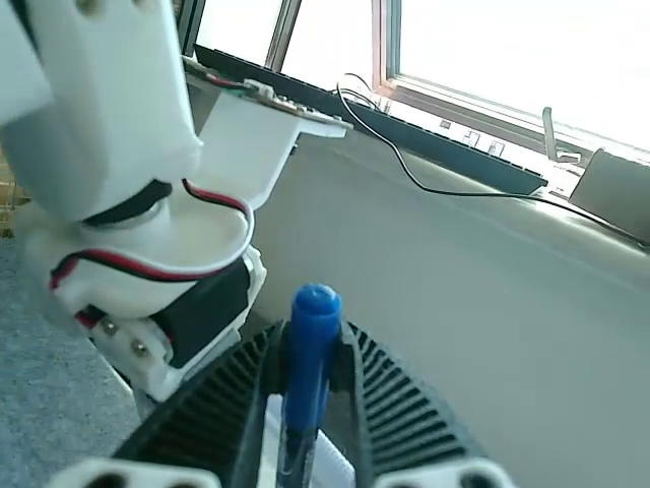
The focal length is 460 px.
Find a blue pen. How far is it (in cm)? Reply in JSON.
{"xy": [315, 327], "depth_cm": 11.5}
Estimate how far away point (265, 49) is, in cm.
79.8
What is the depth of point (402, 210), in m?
0.471
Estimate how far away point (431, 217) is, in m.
0.452
